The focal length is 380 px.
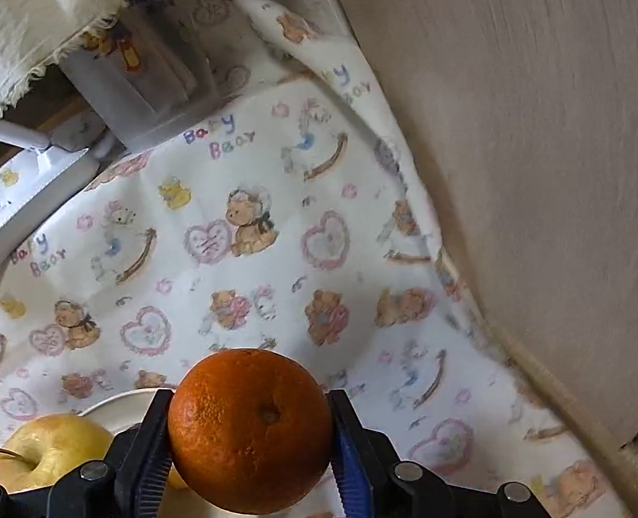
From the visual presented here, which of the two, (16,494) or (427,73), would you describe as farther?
(427,73)

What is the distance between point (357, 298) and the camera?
23.9 cm

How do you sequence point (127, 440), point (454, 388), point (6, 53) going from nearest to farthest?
point (127, 440)
point (6, 53)
point (454, 388)

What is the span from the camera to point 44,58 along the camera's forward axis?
115 millimetres

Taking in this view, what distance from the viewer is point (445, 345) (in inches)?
8.92

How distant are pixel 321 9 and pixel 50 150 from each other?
202mm

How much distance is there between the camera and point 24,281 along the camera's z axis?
182 mm

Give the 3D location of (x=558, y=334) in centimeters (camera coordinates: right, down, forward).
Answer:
(12.4, 3.3, 16.2)

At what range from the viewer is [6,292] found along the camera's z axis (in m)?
0.178

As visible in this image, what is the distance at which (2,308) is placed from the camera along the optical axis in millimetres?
180

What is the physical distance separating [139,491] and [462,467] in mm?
153

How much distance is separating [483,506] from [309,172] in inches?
7.55

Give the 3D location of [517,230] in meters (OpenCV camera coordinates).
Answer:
(0.096, -0.016, 0.164)

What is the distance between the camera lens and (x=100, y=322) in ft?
0.695

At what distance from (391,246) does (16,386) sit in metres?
0.290

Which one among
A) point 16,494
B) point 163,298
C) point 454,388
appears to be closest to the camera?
point 16,494

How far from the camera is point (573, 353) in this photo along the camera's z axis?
15.5cm

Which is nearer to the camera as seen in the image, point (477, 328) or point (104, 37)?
point (104, 37)

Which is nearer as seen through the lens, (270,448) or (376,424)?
(270,448)

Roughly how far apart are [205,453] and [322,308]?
14.6 centimetres

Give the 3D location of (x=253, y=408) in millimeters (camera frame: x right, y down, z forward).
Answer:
(-16, 38, 90)

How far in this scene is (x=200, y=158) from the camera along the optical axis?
0.202 m

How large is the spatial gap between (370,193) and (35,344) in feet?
0.806
